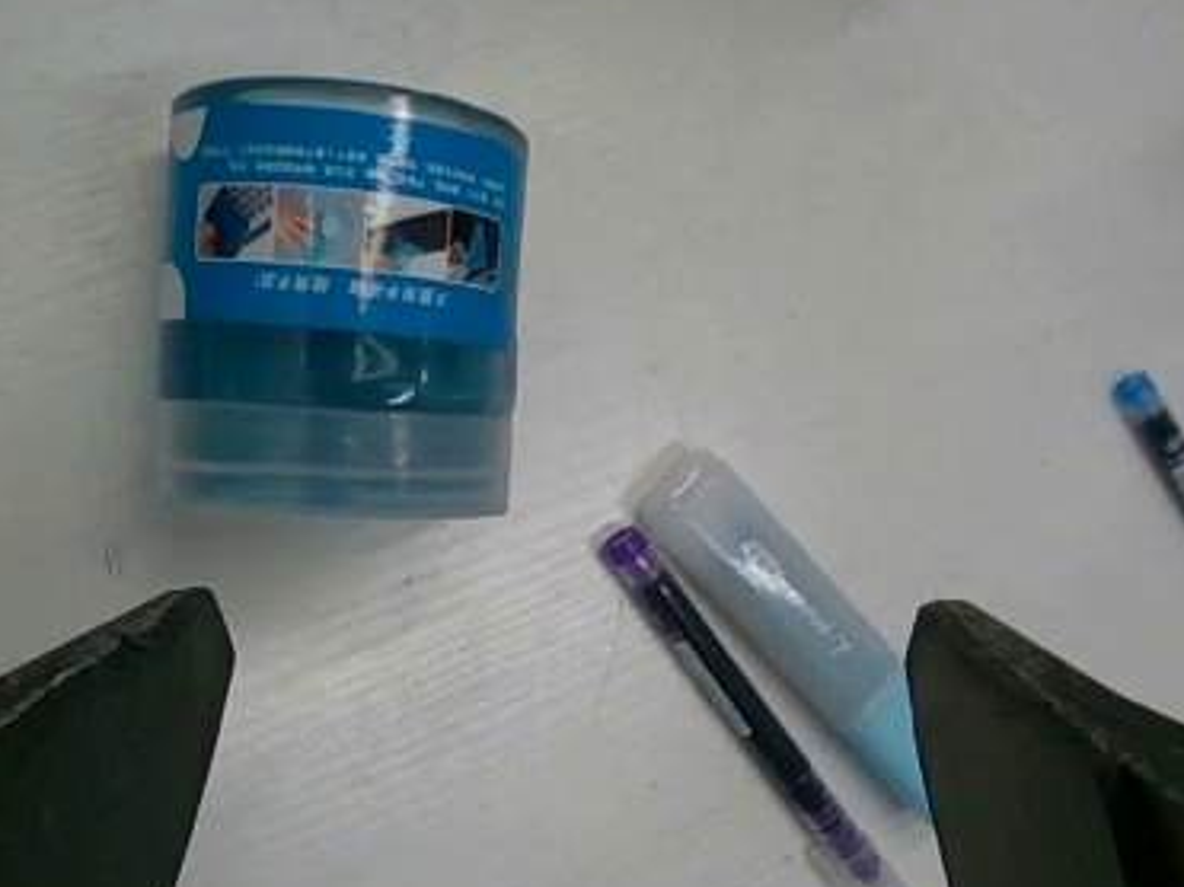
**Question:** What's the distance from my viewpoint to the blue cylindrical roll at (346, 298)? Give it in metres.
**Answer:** around 0.201 metres

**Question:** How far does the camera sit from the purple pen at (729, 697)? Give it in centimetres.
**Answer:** around 29.5 centimetres

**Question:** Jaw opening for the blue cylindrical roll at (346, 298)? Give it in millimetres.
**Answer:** around 61 millimetres

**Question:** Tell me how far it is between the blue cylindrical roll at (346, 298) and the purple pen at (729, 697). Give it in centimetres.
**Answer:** around 14.2 centimetres

